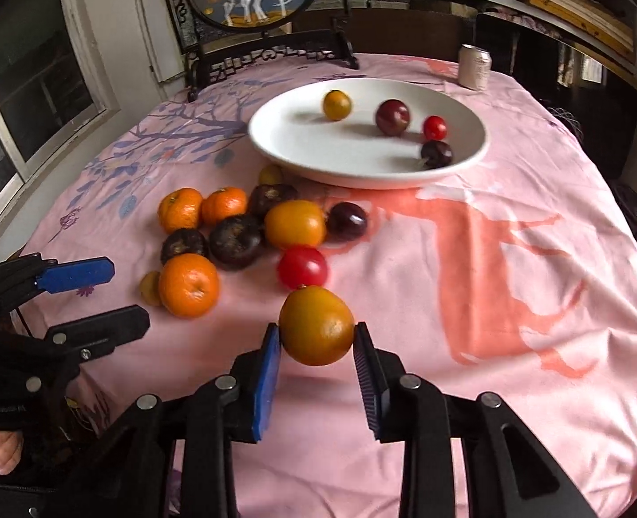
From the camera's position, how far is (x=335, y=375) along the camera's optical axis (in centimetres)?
13.6

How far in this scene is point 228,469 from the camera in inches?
1.86

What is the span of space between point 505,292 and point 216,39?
66.46 inches

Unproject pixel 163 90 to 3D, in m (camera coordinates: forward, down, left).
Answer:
(1.155, -0.965, 0.887)

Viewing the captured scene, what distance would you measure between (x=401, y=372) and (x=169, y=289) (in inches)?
5.17

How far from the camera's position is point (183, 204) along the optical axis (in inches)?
7.78

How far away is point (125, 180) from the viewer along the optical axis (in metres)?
0.306

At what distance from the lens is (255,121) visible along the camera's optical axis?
0.263 m

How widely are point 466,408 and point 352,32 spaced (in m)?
1.351

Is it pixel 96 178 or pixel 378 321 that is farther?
pixel 96 178

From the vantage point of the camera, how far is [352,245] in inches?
7.51

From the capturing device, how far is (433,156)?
0.208 metres

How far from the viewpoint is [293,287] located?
0.516 feet

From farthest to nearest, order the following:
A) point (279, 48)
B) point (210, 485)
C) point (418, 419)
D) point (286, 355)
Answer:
point (279, 48) > point (286, 355) > point (418, 419) > point (210, 485)

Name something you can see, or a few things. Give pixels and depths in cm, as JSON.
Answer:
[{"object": "red tomato", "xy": [302, 266], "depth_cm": 15.5}, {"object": "white plate", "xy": [304, 149], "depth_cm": 26.4}, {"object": "yellow-orange fruit", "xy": [316, 332], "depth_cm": 11.0}]

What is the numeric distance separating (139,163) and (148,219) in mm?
169

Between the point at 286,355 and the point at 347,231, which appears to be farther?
the point at 347,231

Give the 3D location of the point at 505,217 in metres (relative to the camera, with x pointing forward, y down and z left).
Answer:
(0.188, -0.035, -0.157)
